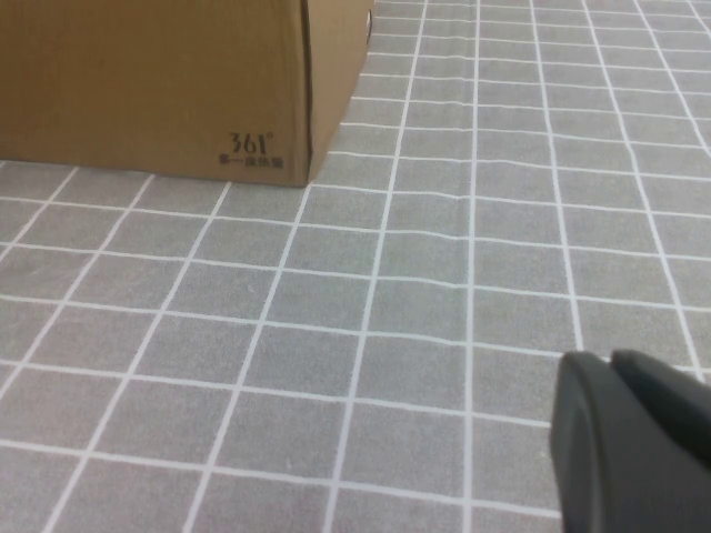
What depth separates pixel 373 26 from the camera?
589mm

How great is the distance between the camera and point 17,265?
34.4 cm

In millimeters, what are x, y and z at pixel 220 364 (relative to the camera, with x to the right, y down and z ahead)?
(-55, 40, 292)

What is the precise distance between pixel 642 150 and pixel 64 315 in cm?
35.5

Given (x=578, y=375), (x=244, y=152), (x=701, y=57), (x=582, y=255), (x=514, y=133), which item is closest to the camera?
(x=578, y=375)

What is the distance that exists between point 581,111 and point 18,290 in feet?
1.23

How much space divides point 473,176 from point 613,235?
90 mm

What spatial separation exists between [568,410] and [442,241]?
0.25 metres

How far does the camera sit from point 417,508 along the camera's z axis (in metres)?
0.24

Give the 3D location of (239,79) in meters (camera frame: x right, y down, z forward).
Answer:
(-0.056, -0.103, 0.355)

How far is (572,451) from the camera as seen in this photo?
109 mm

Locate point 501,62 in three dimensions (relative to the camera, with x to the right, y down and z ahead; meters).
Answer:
(0.123, -0.168, 0.532)

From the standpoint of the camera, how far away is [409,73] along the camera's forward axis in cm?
51.7

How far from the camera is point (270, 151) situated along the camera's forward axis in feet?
1.26

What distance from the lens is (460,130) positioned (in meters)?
0.45

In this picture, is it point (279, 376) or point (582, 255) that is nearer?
point (279, 376)

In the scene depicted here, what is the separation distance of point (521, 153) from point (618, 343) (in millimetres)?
166

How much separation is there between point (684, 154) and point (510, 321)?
20.3 centimetres

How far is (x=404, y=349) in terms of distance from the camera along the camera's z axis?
0.980ft

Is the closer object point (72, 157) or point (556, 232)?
point (556, 232)

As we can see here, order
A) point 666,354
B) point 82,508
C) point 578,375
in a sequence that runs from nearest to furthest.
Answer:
point 578,375, point 82,508, point 666,354

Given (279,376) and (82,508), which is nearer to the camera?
(82,508)

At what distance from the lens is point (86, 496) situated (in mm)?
244
